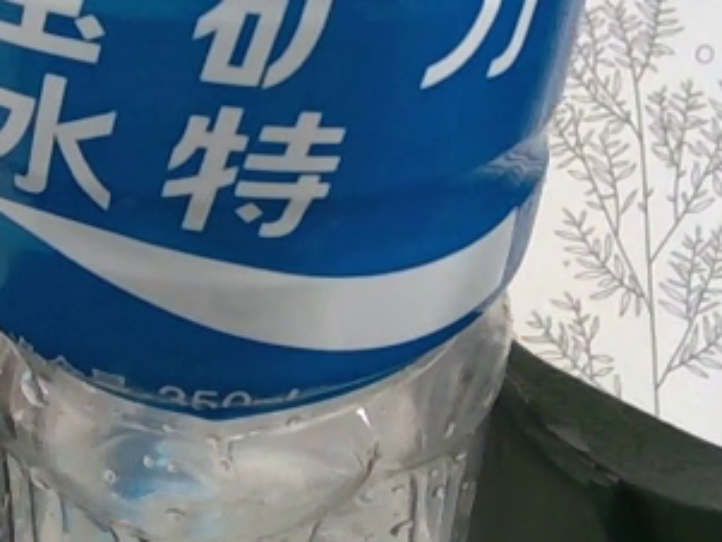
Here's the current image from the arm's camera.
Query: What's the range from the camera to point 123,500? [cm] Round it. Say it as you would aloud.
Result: eight centimetres
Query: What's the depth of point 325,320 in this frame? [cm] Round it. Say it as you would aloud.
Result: seven centimetres
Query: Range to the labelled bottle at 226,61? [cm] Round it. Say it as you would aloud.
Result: six centimetres
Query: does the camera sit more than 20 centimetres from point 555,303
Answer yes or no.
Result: yes
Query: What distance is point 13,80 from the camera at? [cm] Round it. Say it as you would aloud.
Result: six centimetres
